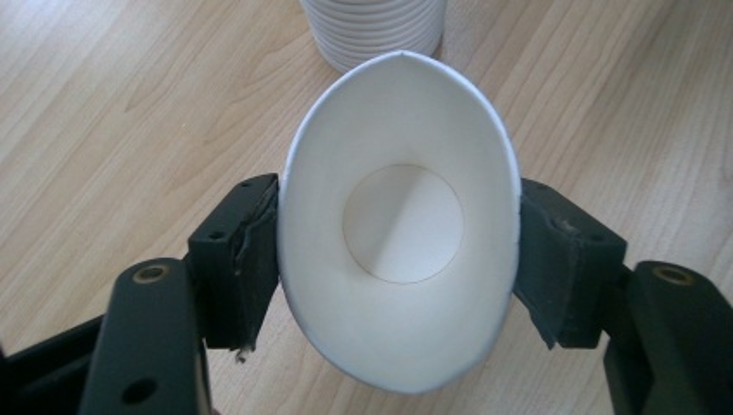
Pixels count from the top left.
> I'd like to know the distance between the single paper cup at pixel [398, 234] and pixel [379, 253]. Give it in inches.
0.5 inches
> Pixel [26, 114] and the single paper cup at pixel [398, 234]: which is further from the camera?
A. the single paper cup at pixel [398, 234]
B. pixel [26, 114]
B. pixel [26, 114]
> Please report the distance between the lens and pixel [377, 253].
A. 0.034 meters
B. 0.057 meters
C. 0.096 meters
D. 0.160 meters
D. 0.160 meters
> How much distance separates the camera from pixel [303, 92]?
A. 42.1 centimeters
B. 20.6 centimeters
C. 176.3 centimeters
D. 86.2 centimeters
B. 20.6 centimeters
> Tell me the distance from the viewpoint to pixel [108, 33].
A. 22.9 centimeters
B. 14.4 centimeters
A. 22.9 centimeters
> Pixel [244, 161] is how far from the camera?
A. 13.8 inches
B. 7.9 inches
B. 7.9 inches
